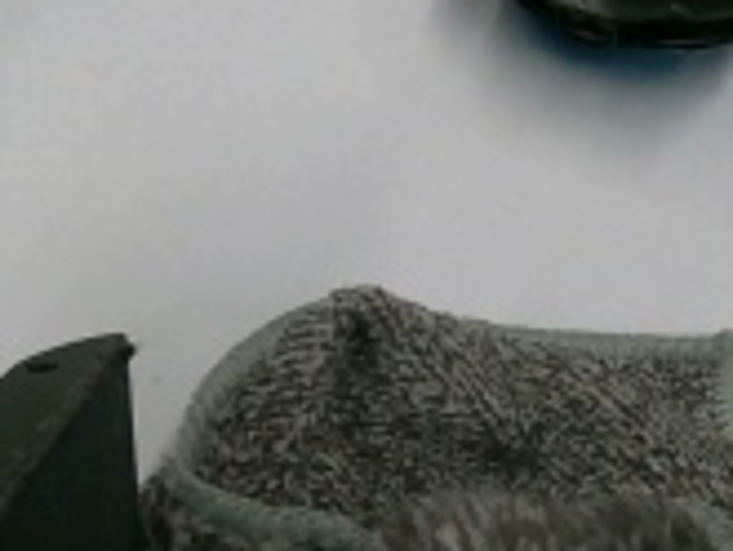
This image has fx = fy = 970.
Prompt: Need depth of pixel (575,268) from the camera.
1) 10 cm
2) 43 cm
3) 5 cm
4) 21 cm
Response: 4) 21 cm

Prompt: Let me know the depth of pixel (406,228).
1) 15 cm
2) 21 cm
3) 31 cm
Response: 2) 21 cm

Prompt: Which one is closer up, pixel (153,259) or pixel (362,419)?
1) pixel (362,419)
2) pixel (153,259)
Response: 1) pixel (362,419)

